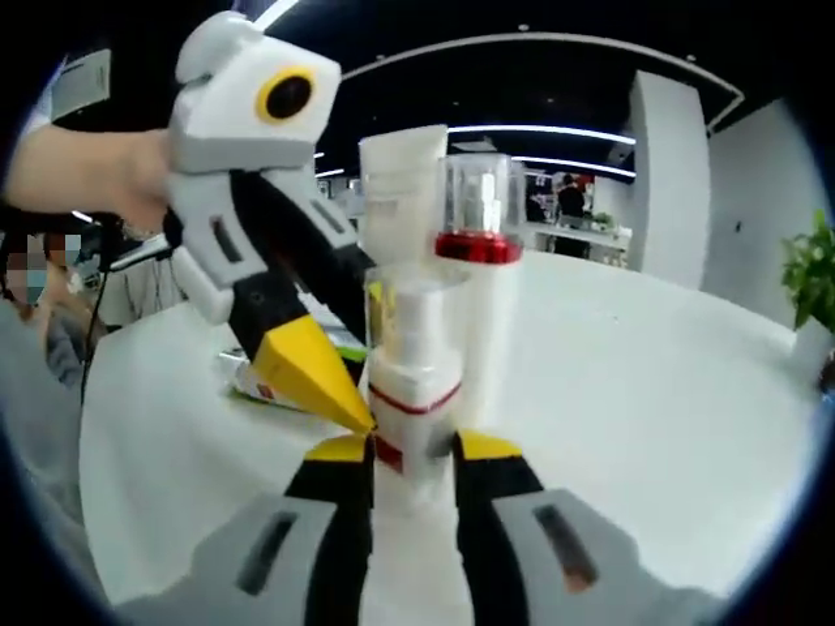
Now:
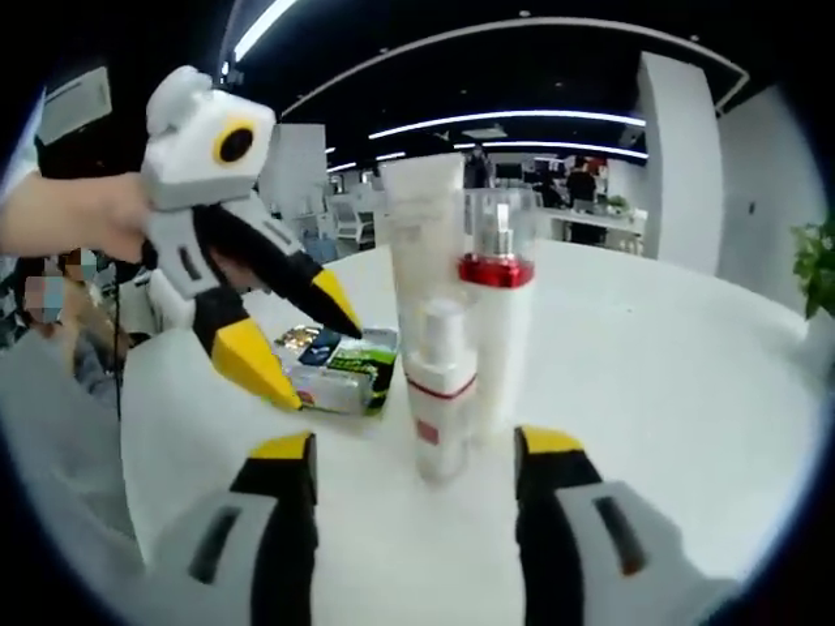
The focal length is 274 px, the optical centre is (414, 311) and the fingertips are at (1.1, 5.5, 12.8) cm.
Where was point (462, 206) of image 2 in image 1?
[444, 176]
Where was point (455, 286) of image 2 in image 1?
[433, 263]
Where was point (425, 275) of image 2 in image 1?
[400, 253]
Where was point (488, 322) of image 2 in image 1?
[469, 304]
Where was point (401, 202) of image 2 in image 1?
[379, 176]
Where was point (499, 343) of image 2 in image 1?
[480, 329]
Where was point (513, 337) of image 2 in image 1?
[495, 322]
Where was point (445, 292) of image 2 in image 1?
[421, 269]
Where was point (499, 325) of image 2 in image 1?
[480, 306]
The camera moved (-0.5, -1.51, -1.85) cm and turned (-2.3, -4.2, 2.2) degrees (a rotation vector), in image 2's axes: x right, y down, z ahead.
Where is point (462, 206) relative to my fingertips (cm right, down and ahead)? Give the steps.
In image 1: (444, 176)
Lens distortion: too large to triangulate
Depth: about 14.1 cm
Right of the camera: about 2.6 cm
Down from the camera: about -5.7 cm
From the fingertips = (right, down, depth) - fingertips = (2.6, -5.7, 14.1) - (1.1, 5.5, 12.8) = (1.5, -11.2, 1.3) cm
If I closed now, would that point be between the fingertips? no
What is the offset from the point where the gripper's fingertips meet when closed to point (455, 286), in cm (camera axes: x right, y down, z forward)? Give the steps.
In image 1: (433, 263)
Lens distortion: small
Without the rotation = (433, 263) rotated by (2.3, 4.2, -2.2) degrees = (451, 250)
Shift in y = 250 - 286 = -36 px
Pixels from centre = 250 - 311 = -61 px
Depth = (focal length * move down - pixels from centre * move ahead) / shift = (274 * (-1.51) - (-61) * (-1.85)) / (-36) = (-413.74 - 112.85) / (-36) = -526.59 / (-36) = 14.6 cm
Right of the camera = (x - centre x) * depth / focal length = (455 - 414) * 14.6 / 274 = 2.2 cm
Down from the camera = (y - centre y) * depth / focal length = (286 - 311) * 14.6 / 274 = -1.3 cm
From the fingertips = (right, down, depth) - fingertips = (2.2, -1.3, 14.6) - (1.1, 5.5, 12.8) = (1.1, -6.8, 1.8) cm
If I closed now, would that point be between the fingertips? no
